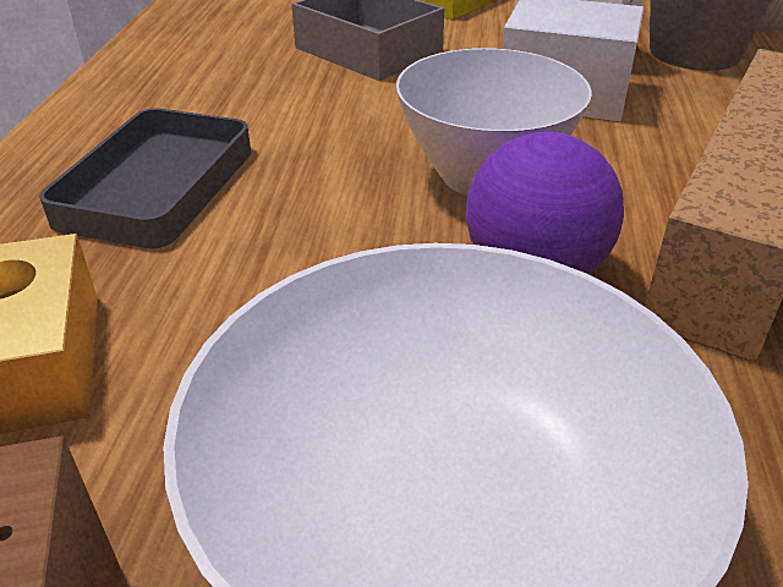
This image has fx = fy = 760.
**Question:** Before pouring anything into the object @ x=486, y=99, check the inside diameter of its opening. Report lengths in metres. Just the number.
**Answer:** 0.095

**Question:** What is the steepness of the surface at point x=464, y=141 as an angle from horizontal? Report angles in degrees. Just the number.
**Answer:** 72

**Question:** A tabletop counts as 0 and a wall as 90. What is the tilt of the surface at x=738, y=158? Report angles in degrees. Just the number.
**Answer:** 0

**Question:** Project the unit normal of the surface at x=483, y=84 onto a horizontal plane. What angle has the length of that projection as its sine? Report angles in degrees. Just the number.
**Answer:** 66

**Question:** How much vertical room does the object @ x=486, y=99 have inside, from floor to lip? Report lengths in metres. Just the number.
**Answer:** 0.050

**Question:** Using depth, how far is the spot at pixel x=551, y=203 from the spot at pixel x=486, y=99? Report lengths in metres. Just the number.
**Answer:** 0.152

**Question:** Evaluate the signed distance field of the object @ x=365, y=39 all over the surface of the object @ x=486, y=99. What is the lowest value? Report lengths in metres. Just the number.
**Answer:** 0.091

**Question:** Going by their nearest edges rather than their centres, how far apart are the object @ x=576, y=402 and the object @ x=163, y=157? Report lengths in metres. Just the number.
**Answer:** 0.112

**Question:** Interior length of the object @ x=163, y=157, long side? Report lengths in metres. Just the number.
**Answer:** 0.102

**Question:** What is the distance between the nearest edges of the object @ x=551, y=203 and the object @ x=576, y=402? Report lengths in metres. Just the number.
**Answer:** 0.017

